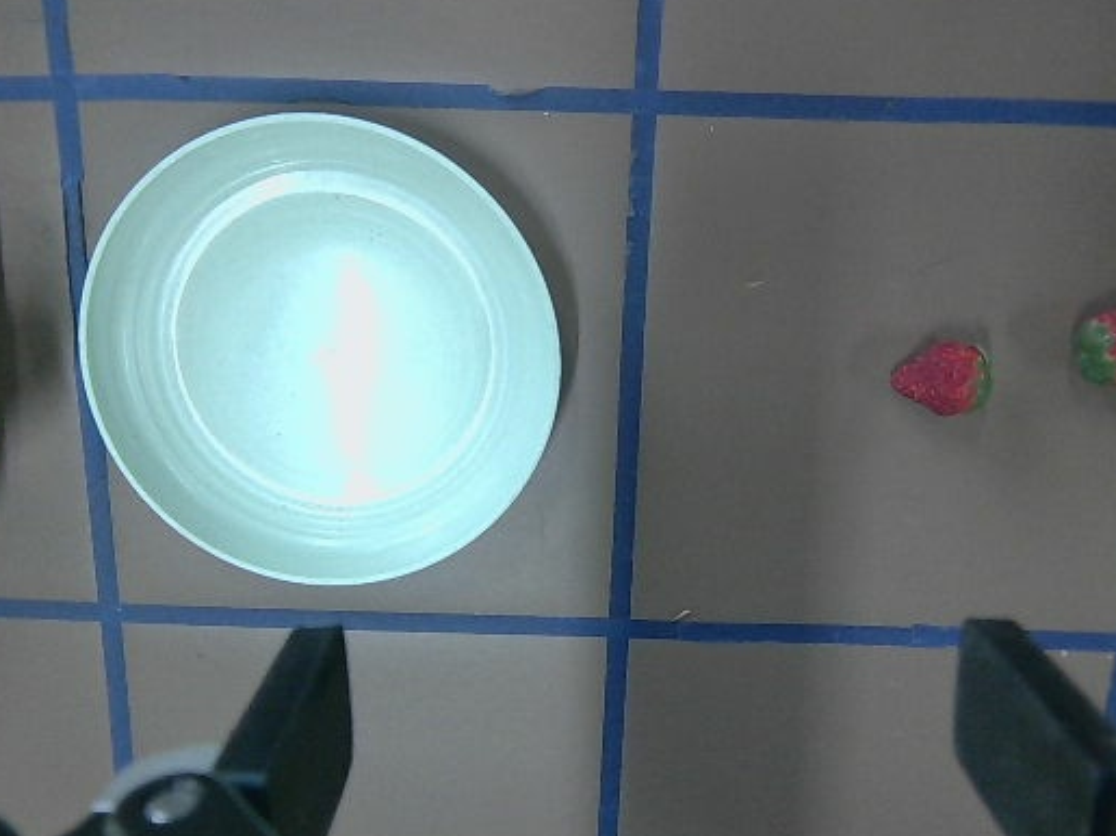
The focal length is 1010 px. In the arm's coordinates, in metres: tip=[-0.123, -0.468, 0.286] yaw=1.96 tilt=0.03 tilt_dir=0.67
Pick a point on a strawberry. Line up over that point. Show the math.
Strawberry: at (943, 377)
Spot straight below the gripper: (614, 333)
Offset right in the picture ≈ 0.134 m
Offset up in the picture ≈ -0.016 m
Picture right, in the arm's axes = (cos(yaw), sin(yaw)) = (cos(1.96), sin(1.96)) = (-0.379, 0.925)
Picture up, in the arm's axes = (-sin(yaw), cos(yaw)) = (-0.925, -0.379)
Move = offset right * picture right + offset up * picture up = 0.134 * (-0.379, 0.925) + (-0.016) * (-0.925, -0.379) = (-0.036, 0.130) m
Goal = tip + move = (-0.123, -0.468) + (-0.036, 0.130) = (-0.159, -0.338) m
Distance to move = sqrt((-0.036)^2 + 0.130^2) = 0.135 m
Already lined up (within 0.02 m)? 0.135 >= 0.02, so no
